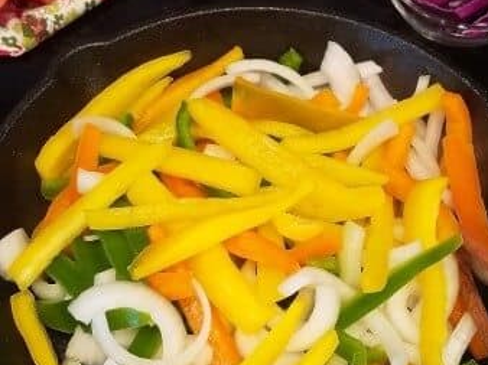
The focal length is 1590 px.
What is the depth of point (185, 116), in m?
0.80
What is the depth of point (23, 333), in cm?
74.7
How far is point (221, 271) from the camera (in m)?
0.74
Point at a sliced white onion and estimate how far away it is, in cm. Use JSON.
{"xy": [142, 303], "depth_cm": 74.3}
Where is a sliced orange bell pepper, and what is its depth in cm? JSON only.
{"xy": [469, 194], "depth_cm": 79.7}
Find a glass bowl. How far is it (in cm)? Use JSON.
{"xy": [438, 22], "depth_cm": 88.7}
